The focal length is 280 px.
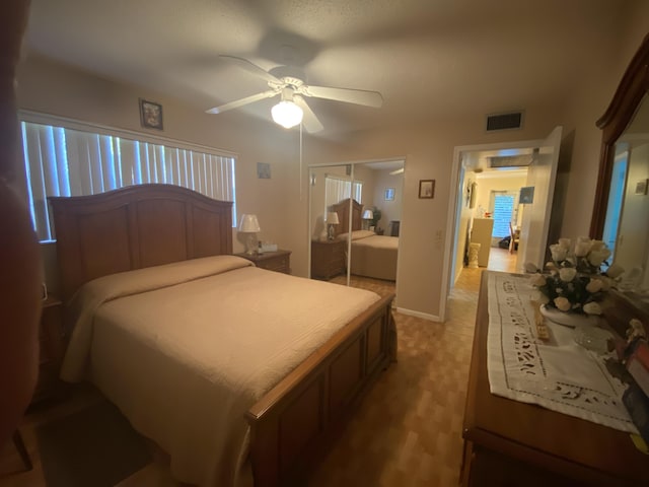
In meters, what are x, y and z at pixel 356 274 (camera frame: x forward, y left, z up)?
(4.41, -0.50, -0.48)

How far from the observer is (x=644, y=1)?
1.22 m

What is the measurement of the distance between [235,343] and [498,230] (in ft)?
30.4

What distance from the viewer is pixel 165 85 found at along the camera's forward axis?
2357mm

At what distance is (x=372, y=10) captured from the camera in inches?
54.4

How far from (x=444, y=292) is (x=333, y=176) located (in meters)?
2.00

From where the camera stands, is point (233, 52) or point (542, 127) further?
point (542, 127)

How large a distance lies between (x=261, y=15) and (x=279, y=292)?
5.49 feet

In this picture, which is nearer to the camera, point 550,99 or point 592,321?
point 592,321

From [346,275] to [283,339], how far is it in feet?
9.65

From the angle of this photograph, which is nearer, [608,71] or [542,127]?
[608,71]

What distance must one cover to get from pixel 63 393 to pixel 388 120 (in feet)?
11.7

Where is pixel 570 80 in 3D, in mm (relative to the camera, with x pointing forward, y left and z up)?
(2031, -1763, 1167)

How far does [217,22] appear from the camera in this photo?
152 centimetres

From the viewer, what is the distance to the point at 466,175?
4328mm

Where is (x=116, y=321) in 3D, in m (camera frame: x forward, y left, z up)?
(1.64, 1.21, -0.45)

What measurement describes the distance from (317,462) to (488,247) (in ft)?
18.5

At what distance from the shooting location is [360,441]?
1.63 meters

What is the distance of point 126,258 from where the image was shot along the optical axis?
7.76ft

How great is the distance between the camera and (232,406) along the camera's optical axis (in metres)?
1.09

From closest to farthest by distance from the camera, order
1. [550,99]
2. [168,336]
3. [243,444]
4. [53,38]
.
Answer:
[243,444]
[168,336]
[53,38]
[550,99]

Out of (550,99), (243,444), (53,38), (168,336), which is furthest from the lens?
(550,99)

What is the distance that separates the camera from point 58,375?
6.17 ft
